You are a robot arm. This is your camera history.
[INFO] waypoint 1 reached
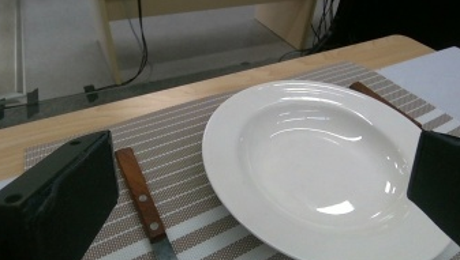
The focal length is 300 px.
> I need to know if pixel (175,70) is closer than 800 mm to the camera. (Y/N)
N
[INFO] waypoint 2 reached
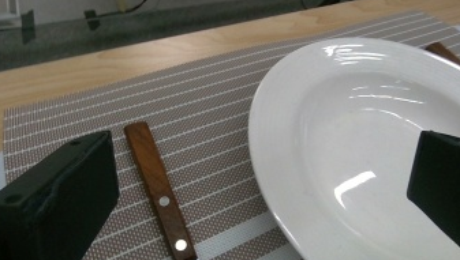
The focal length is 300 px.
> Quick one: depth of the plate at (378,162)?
212 mm
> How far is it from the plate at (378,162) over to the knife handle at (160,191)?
154 mm
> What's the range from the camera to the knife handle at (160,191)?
177 mm
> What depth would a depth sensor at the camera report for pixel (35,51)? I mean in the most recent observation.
1228 mm
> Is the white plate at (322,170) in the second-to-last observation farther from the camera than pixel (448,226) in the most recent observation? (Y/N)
Y
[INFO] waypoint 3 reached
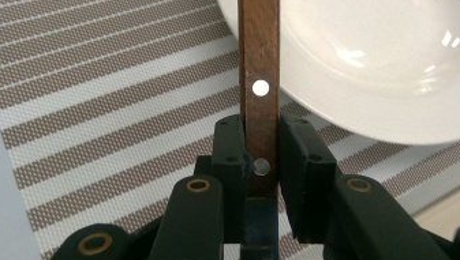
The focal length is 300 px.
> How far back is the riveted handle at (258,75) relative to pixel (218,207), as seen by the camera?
30 mm
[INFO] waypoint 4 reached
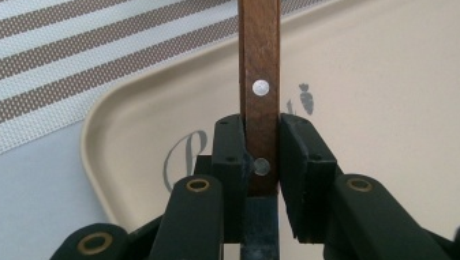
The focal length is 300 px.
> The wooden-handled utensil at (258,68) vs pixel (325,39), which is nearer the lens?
the wooden-handled utensil at (258,68)
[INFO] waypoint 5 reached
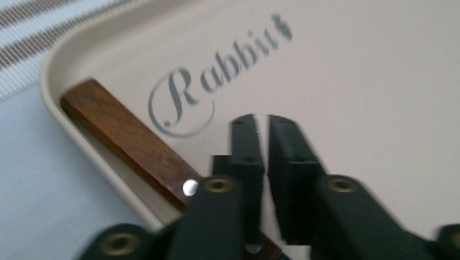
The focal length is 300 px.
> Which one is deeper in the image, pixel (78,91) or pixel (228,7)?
pixel (228,7)
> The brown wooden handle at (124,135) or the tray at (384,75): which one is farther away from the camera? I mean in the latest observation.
the tray
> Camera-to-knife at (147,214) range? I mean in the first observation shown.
225 mm
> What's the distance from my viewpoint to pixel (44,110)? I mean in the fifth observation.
121 mm
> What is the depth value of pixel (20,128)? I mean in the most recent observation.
116 mm
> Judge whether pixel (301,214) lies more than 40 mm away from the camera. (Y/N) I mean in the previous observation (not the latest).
Y
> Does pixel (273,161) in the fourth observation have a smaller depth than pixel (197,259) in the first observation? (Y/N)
Y
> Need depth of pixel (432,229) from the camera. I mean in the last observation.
124 mm
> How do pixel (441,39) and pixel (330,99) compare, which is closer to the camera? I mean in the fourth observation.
pixel (330,99)
